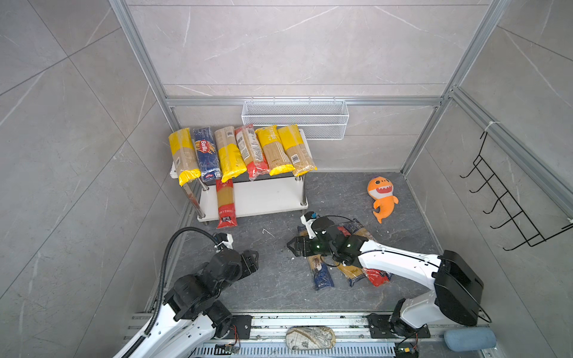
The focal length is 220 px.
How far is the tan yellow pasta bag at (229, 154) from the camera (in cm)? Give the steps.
Physical size: about 8.5 cm
Endpoints: (217, 156), (241, 151)
Size in pixels = sqrt((241 - 217)^2 + (156 - 151)^2) = 25 px
Depth = focal length * physical size / size in pixels = 220 * 8.5 / 25 = 74.8 cm
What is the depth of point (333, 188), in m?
1.159
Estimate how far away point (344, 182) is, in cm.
119.5
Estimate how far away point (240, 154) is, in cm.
77.8
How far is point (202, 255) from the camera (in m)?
0.925
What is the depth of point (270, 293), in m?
0.825
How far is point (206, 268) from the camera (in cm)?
52.4
